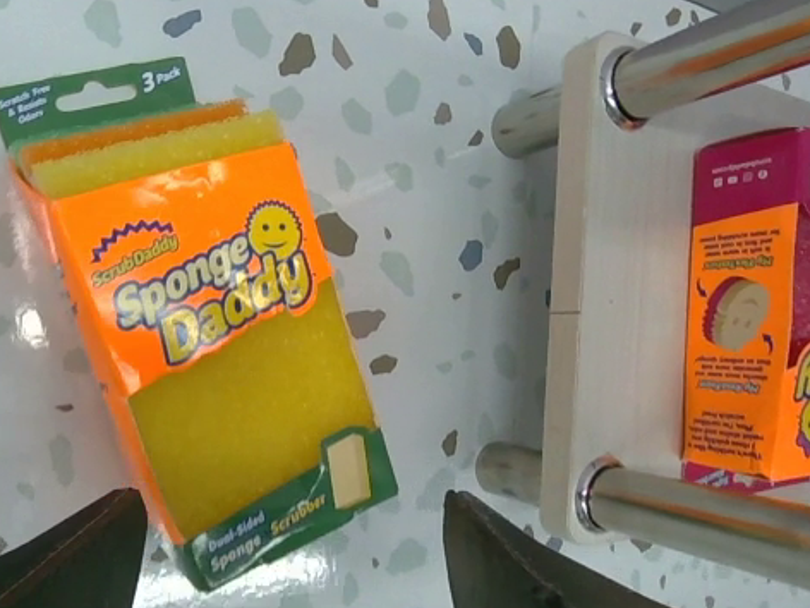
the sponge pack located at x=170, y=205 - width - 7 cm
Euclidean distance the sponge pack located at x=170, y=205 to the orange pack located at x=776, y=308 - 22 cm
